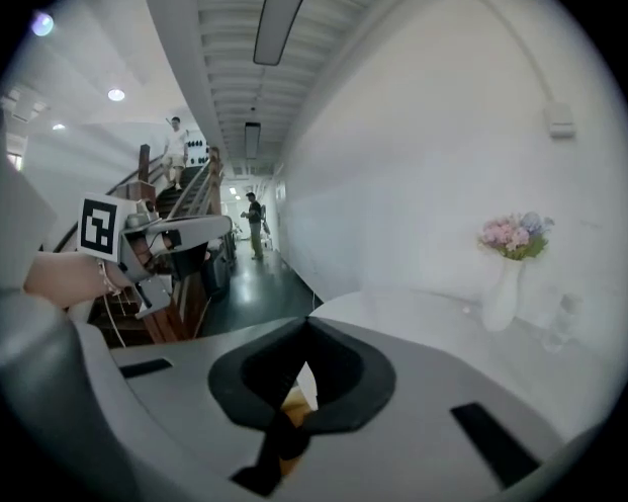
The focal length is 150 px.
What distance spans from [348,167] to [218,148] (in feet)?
9.061

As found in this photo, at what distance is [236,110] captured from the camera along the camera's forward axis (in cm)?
153.2

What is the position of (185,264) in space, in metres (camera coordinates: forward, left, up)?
(0.192, 0.196, -0.023)

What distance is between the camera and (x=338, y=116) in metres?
0.994

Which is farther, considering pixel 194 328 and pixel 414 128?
pixel 194 328

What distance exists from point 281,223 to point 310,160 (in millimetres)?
2124

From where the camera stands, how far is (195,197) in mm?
1386

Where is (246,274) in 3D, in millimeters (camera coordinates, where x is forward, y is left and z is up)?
(2933, 1372, -492)

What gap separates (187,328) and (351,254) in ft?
5.139

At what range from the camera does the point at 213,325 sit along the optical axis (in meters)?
1.458

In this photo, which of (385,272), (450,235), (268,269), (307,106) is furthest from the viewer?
(268,269)

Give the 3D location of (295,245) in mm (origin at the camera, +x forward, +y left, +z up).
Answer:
(2594, 312, 95)

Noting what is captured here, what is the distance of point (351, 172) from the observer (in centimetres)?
99.8

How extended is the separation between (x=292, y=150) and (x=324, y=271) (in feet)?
6.587

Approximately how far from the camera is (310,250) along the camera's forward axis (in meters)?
1.949

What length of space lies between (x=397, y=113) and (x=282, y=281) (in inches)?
99.71

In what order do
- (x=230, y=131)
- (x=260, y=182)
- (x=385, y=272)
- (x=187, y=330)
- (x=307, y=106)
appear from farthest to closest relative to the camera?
(x=260, y=182) → (x=230, y=131) → (x=307, y=106) → (x=187, y=330) → (x=385, y=272)

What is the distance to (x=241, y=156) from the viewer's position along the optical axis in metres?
3.142

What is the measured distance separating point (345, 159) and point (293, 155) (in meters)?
1.530

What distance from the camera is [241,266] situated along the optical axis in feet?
11.190

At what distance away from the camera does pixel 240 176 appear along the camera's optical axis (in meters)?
3.941

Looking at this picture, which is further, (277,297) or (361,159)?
(277,297)
